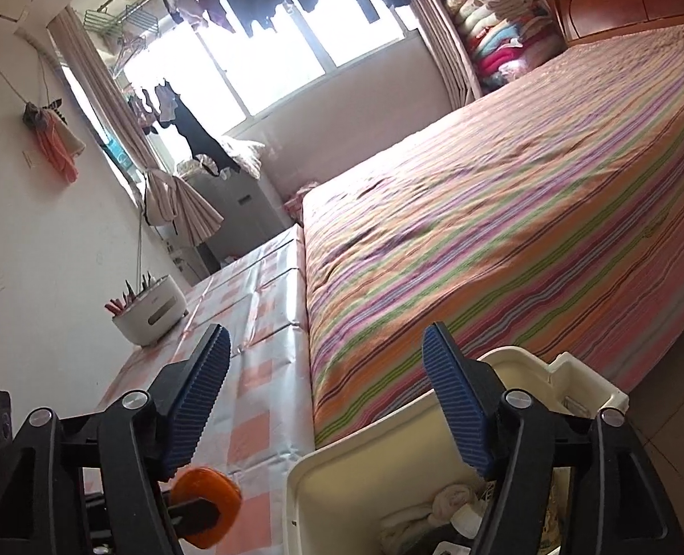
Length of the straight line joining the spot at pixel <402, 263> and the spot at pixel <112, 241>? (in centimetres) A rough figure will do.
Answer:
~139 centimetres.
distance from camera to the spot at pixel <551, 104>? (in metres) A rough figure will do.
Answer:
~0.77 metres.
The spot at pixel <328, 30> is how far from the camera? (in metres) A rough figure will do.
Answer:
~2.37 metres.
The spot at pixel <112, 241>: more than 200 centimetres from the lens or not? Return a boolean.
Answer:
False
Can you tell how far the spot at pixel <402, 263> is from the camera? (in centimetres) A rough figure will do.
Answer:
~48 centimetres.
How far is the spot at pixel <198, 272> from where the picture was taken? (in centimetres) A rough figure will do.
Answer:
~205 centimetres.
